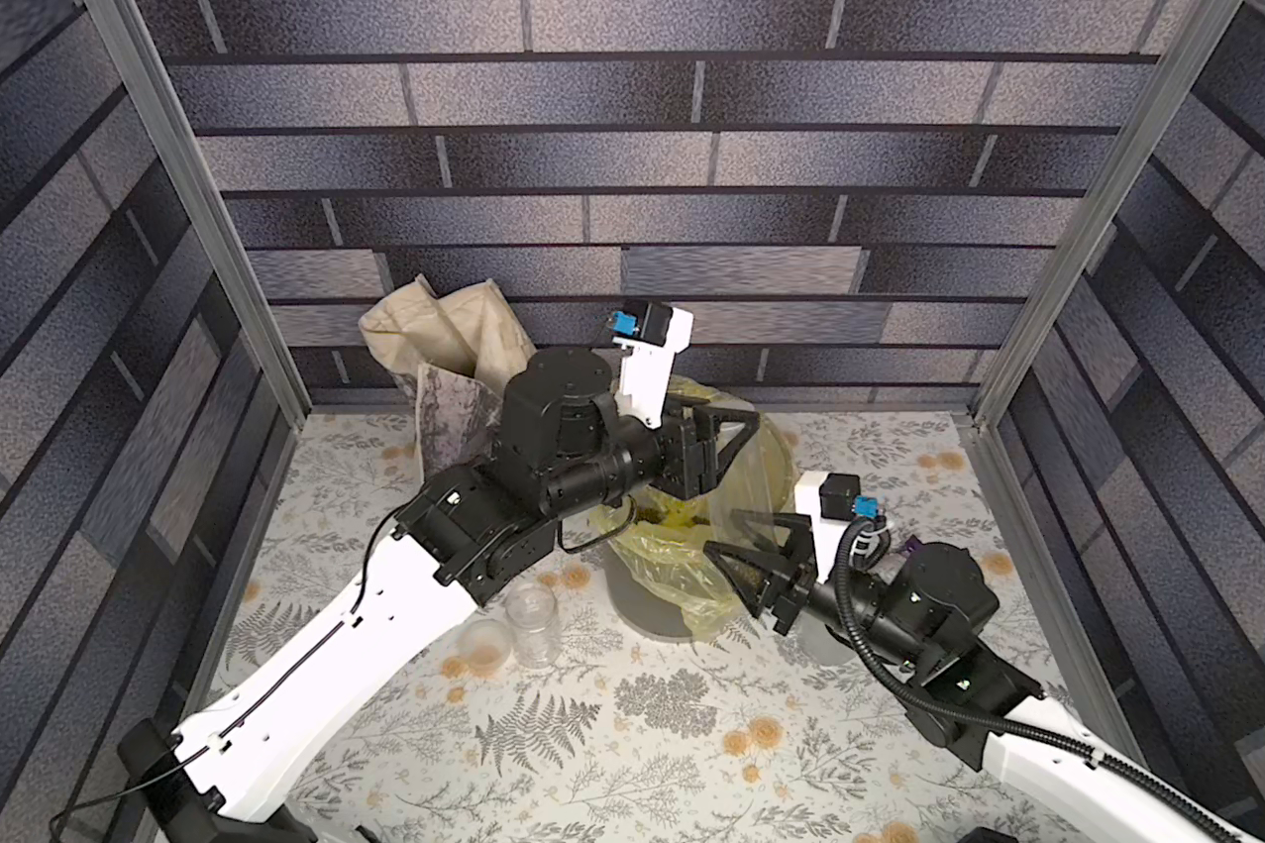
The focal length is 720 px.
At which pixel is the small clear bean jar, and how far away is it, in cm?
(538, 639), 93.9 cm
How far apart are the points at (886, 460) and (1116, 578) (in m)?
0.350
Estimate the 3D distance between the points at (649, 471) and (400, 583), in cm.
20.2
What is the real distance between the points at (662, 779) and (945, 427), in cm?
76.1
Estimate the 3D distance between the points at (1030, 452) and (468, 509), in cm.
105.8
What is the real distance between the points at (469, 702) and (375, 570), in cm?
52.0
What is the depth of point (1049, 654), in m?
0.951
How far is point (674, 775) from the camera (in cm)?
85.4
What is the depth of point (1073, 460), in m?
1.049
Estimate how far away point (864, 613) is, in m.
0.610
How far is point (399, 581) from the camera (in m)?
0.444
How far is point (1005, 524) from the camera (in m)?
1.106
